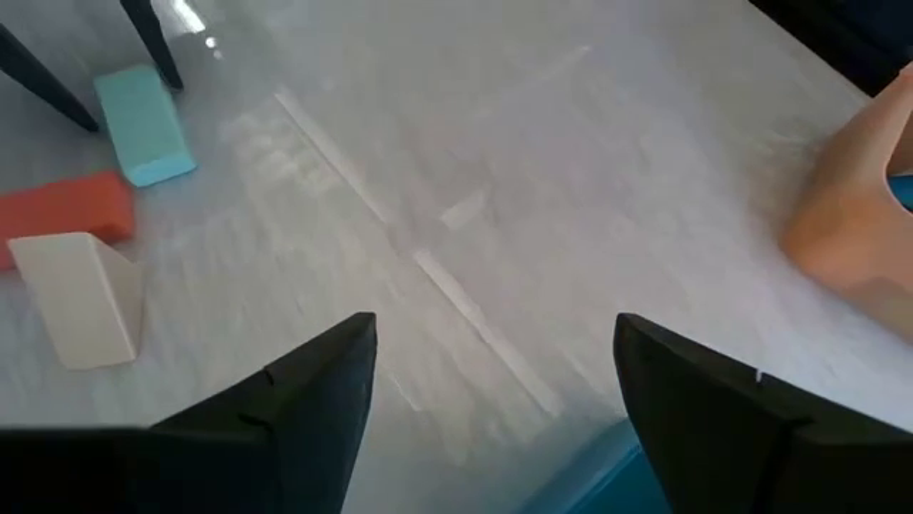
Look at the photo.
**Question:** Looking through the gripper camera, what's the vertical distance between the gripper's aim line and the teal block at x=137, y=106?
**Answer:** Up: 4.4 cm

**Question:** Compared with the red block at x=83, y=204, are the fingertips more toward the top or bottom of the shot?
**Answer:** Bottom

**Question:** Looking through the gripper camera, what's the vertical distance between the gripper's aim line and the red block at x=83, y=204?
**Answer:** Up: 0.3 cm

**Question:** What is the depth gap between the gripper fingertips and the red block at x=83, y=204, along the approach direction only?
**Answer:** 10.9 cm

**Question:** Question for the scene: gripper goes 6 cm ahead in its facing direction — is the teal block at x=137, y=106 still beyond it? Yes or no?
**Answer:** Yes

